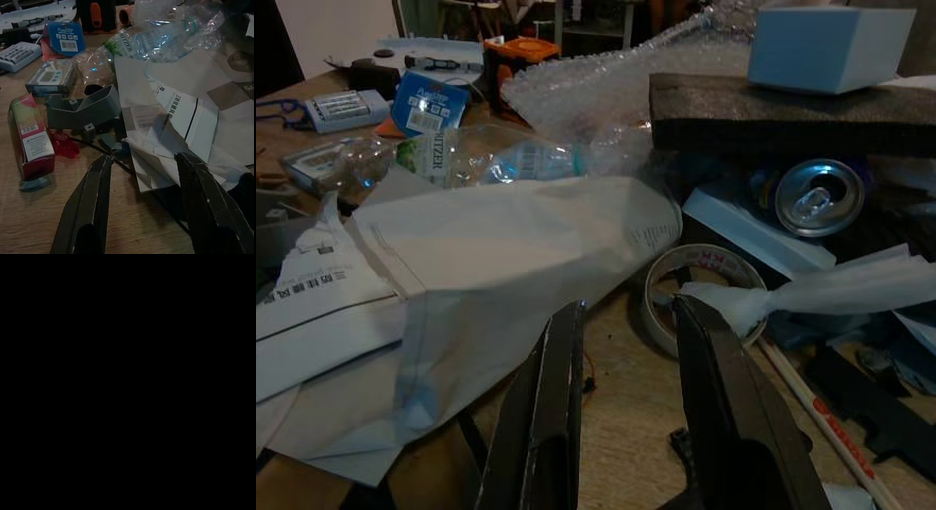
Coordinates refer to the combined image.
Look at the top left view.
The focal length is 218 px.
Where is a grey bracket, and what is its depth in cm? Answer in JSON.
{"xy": [85, 108], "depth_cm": 25.2}
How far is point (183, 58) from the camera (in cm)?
33.1
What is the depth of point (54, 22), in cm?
42.3
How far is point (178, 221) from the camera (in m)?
0.20
